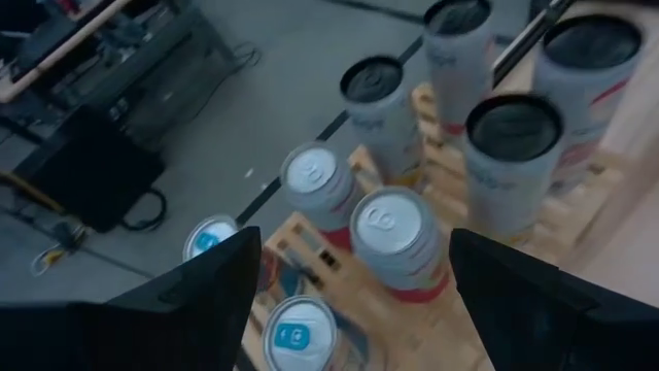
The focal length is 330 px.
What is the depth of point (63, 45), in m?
1.805
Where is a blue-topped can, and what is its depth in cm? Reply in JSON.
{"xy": [216, 228], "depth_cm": 28.4}
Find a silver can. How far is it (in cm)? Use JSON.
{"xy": [589, 57], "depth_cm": 21.2}
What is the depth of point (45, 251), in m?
2.363
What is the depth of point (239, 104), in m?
2.463
